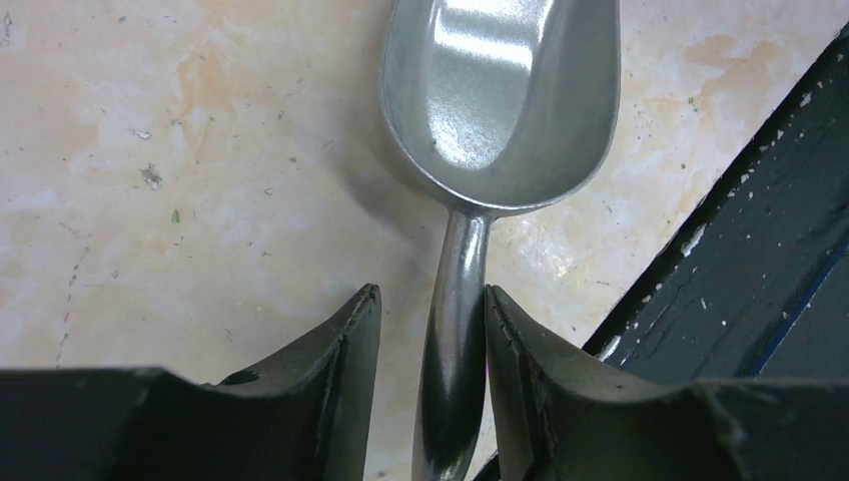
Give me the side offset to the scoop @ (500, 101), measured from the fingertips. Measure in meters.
right 0.03
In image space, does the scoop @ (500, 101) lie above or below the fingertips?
above
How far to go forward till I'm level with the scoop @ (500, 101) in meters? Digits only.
0.07
